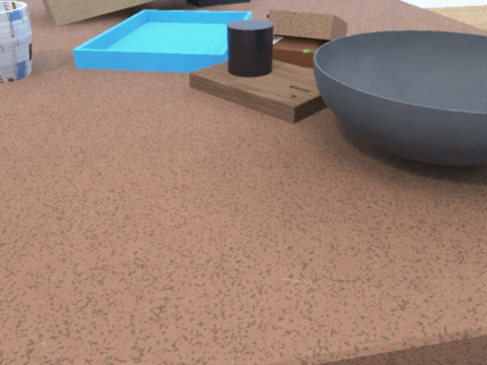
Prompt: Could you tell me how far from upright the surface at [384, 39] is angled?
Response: 7°

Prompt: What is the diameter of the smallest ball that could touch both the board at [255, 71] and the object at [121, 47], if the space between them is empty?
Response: 0.4 cm

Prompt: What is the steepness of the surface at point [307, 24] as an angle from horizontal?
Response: 73°

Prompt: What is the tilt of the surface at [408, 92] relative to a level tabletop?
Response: 35°

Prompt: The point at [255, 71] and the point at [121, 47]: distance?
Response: 20.4 cm

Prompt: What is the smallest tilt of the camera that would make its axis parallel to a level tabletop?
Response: 32°

